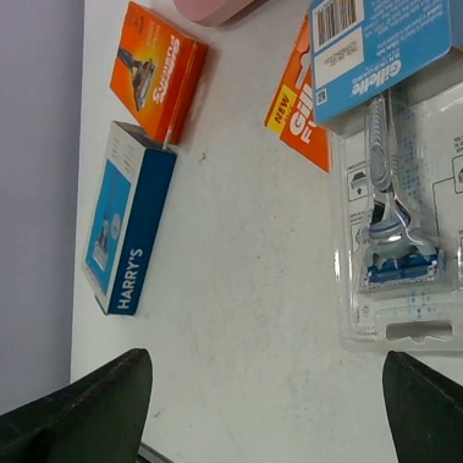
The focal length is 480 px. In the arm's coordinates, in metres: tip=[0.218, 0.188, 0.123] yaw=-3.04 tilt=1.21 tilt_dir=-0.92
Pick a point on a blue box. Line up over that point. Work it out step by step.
Blue box: pixel (369, 43)
Going straight down, the gripper lands at: (447, 342)
Offset right in the picture: about -0.022 m
Offset up in the picture: about 0.136 m
Picture right, in the arm's axes = (cos(yaw), sin(yaw)) = (cos(-3.04), sin(-3.04)) = (-0.995, -0.101)
Picture up, in the arm's axes = (-sin(yaw), cos(yaw)) = (0.101, -0.995)
Move = offset right * picture right + offset up * picture up = -0.022 * (-0.995, -0.101) + 0.136 * (0.101, -0.995) = (0.036, -0.133) m
Target = tip + move = (0.218, 0.188) + (0.036, -0.133) = (0.254, 0.055) m
Distance to move = sqrt(0.036^2 + (-0.133)^2) = 0.138 m
Already lined up (within 0.02 m)? 0.138 >= 0.02, so no
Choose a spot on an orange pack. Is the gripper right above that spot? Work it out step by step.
Orange pack: pixel (290, 116)
Going straight down, the gripper lands at: (447, 342)
Offset right in the picture: about -0.107 m
Offset up in the picture: about 0.136 m
Picture right, in the arm's axes = (cos(yaw), sin(yaw)) = (cos(-3.04), sin(-3.04)) = (-0.995, -0.101)
Picture up, in the arm's axes = (-sin(yaw), cos(yaw)) = (0.101, -0.995)
Move = offset right * picture right + offset up * picture up = -0.107 * (-0.995, -0.101) + 0.136 * (0.101, -0.995) = (0.120, -0.125) m
Target = tip + move = (0.218, 0.188) + (0.120, -0.125) = (0.338, 0.063) m
Distance to move = sqrt(0.120^2 + (-0.125)^2) = 0.173 m
Lined up (within 0.02 m)? 0.173 >= 0.02, so no
